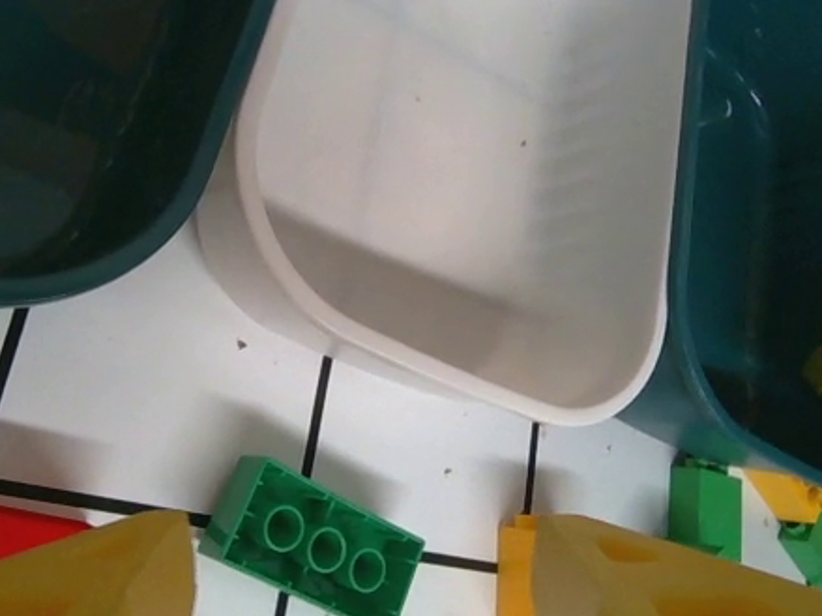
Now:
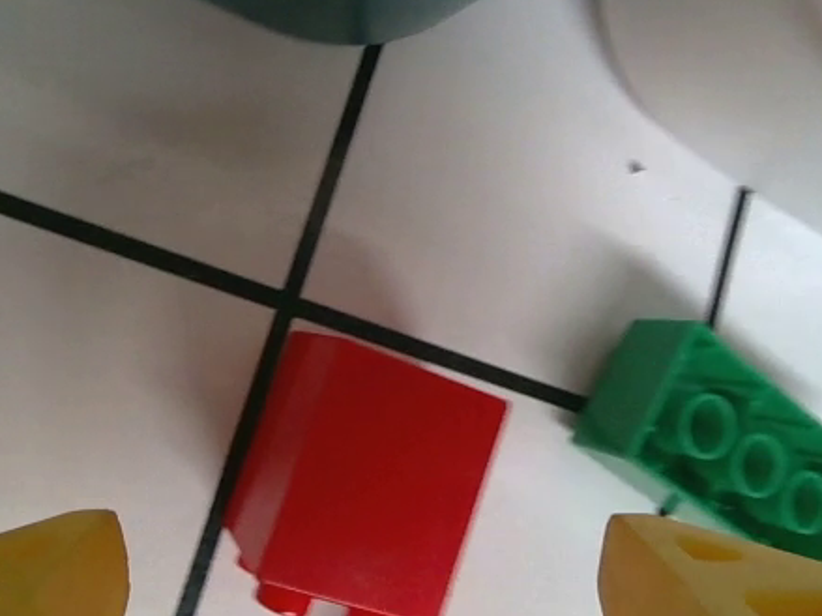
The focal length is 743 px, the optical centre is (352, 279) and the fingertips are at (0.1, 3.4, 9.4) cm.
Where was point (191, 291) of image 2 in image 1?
out of view
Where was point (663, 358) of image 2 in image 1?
[250, 484]
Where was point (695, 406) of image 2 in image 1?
[272, 515]
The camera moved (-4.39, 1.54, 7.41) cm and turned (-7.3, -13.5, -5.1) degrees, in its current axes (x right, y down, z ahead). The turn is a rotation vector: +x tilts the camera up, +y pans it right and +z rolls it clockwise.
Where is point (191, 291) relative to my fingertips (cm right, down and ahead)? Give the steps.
In image 1: out of view, so can't triangulate
Estimated depth ~ 13.7 cm
Right of the camera = (x - centre x) * depth / focal length = (191 - 352) * 13.7 / 743 = -3.0 cm
Down from the camera = (y - centre y) * depth / focal length = (291 - 279) * 13.7 / 743 = 0.2 cm
Offset = (right, down, depth) - fingertips = (-3.0, 0.2, 13.7) - (0.1, 3.4, 9.4) = (-3.1, -3.2, 4.3) cm
Between the fingers? no
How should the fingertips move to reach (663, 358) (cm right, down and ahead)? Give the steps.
In image 1: (250, 484)
Lens distortion: small
Without the rotation = (250, 484) rotated by (7.3, 13.5, 5.1) degrees = (413, 382)
Parallax in x = 413 - 663 = -250 px
Pixels from centre = 413 - 352 = 61 px
Depth = (focal length * move right - pixels from centre * move ahead) / parallax = (743 * (-4.39) - 61 * 7.41) / (-250) = (-3261.77 - 452.01) / (-250) = -3713.78 / (-250) = 14.9 cm
Right of the camera = (x - centre x) * depth / focal length = (663 - 352) * 14.9 / 743 = 6.2 cm
Down from the camera = (y - centre y) * depth / focal length = (358 - 279) * 14.9 / 743 = 1.6 cm
Offset = (right, down, depth) - fingertips = (6.2, 1.6, 14.9) - (0.1, 3.4, 9.4) = (6.1, -1.8, 5.5) cm
Between the fingers? no
